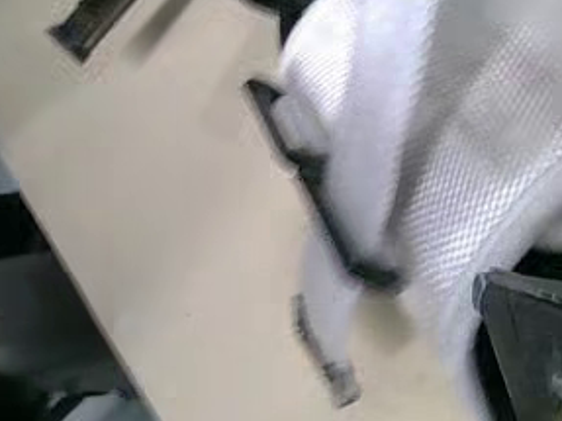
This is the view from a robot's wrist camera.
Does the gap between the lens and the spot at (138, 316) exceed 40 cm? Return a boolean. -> False
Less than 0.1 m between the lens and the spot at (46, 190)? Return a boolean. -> False
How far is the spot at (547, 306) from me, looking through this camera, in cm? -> 9.1 cm.
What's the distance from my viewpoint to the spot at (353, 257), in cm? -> 16.6 cm.
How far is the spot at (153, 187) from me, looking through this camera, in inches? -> 10.3 in.
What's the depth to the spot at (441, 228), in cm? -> 16.3 cm.
